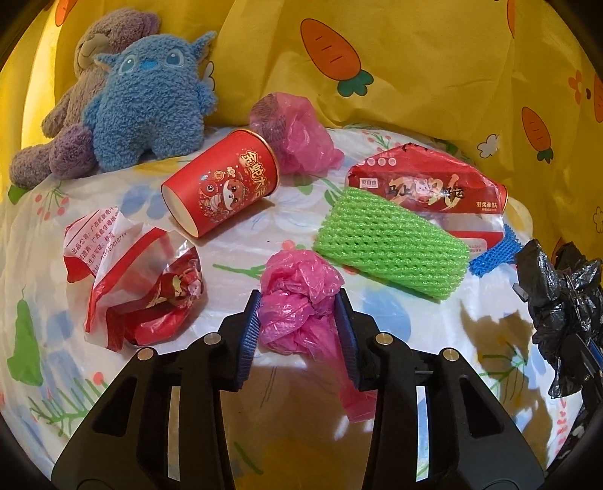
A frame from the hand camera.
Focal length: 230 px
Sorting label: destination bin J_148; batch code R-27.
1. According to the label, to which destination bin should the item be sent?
The item should be sent to bin J_148.
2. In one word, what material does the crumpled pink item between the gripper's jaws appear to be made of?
Plastic
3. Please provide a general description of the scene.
A black two-jawed gripper is positioned over a surface covered with a white, plant-patterned cloth, with a crumpled pink item between its jaws. Around it are a red cup, red and white wrappers, a green mesh sleeve and another pink item, while a crumpled black bag is visible at the right edge. Two plush toys sit at the back left in front of yellow fabric printed with carrots.
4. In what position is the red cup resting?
Lying on its side
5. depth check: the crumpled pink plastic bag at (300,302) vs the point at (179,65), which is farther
The more distant is the point at (179,65).
